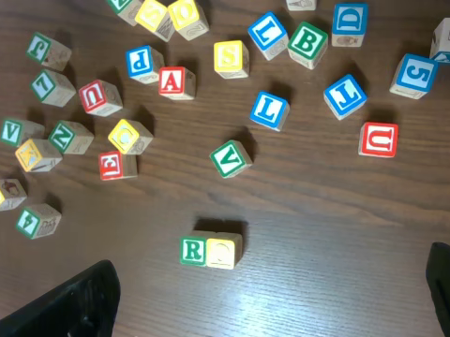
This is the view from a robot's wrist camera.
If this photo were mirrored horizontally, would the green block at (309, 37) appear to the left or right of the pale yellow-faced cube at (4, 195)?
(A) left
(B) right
(A)
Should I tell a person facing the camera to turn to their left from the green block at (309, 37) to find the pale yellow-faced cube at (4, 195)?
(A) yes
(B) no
(B)
